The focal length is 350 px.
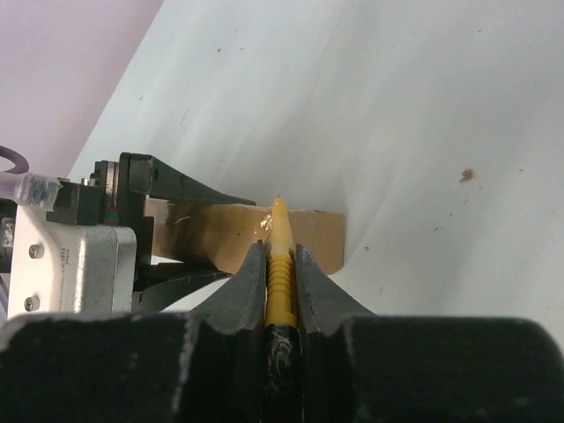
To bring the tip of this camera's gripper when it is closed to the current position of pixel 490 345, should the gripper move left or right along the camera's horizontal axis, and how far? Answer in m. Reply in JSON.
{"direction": "right", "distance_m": 0.021}

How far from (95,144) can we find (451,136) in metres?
0.59

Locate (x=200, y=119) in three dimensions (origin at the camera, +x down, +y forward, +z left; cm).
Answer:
(-13.0, 47.3, 11.8)

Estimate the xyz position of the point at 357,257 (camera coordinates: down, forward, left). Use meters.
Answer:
(0.037, 0.295, -0.061)

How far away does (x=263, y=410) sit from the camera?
86mm

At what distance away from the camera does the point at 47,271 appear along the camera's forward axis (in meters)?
0.12

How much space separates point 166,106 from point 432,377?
0.56 meters

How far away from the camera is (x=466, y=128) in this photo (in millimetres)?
280

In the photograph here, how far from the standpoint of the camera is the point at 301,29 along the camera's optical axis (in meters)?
0.42

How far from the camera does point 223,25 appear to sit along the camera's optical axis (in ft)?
1.70

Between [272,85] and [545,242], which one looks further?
[272,85]

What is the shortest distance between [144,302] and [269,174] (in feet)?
0.69

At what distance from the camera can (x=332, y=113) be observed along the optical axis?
356 millimetres

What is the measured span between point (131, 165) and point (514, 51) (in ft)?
1.00

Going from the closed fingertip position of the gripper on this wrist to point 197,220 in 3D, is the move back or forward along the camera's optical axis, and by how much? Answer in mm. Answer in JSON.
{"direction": "forward", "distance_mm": 114}

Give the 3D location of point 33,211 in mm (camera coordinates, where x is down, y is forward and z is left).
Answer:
(-1, 131, 97)

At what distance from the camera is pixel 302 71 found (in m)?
0.40

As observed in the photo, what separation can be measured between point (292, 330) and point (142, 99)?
58.6cm

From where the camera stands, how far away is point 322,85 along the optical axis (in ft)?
1.23

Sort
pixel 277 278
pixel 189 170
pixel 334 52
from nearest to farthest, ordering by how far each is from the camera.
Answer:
pixel 277 278
pixel 334 52
pixel 189 170

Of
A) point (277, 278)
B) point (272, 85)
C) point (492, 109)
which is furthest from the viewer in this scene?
point (272, 85)

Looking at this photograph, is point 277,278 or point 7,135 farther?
point 7,135

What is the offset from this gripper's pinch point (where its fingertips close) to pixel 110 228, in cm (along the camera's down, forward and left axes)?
(-1.1, -0.9, 7.1)

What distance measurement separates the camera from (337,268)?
0.960 feet

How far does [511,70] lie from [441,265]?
16.9 cm

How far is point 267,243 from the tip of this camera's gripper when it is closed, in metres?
0.008
